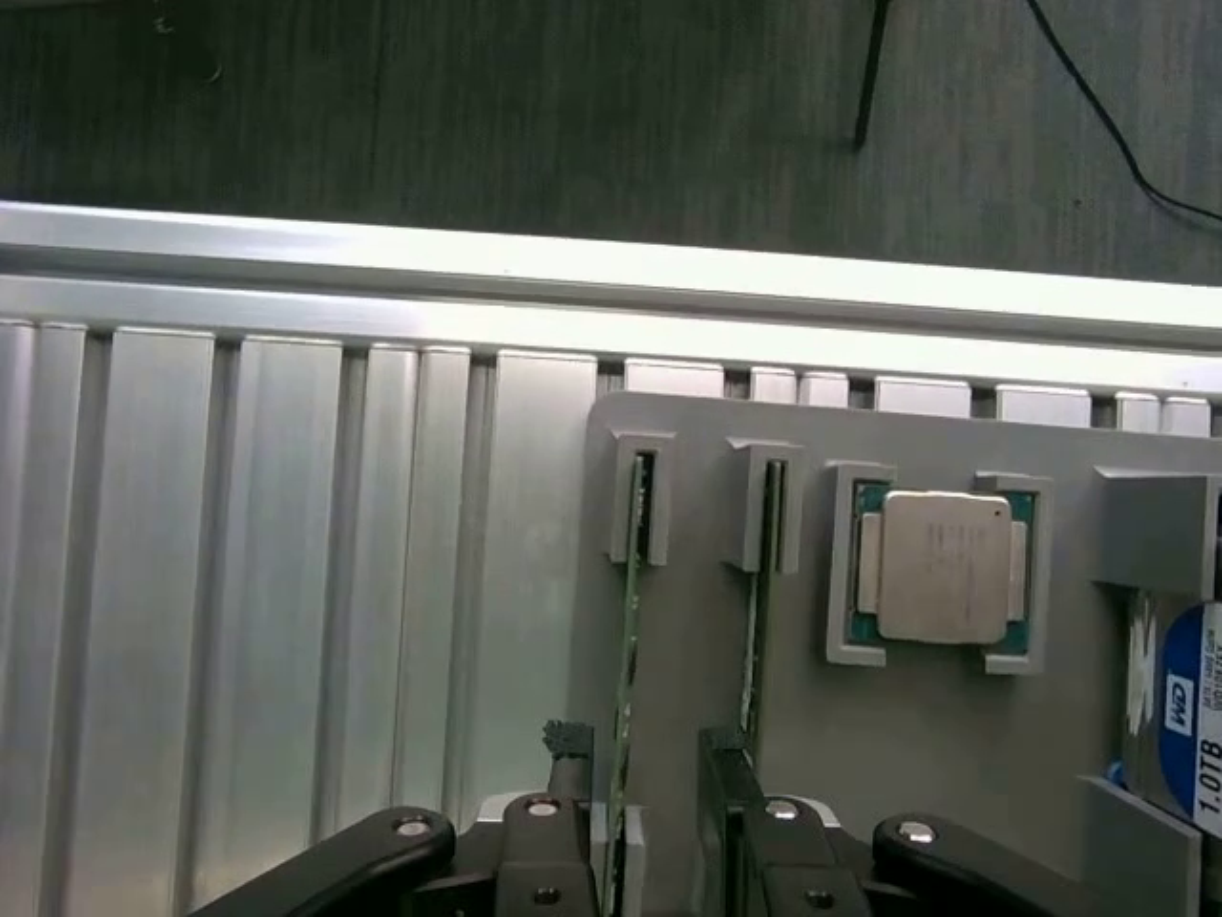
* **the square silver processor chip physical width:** 38 millimetres
